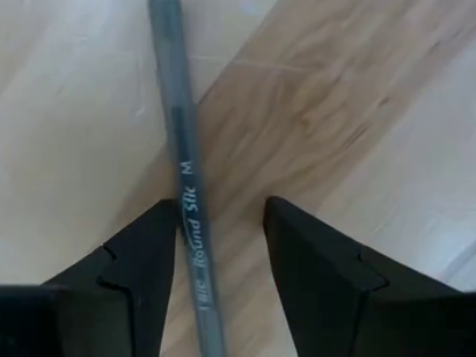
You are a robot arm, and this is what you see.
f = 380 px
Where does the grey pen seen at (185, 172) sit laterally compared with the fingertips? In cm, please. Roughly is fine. 1 left
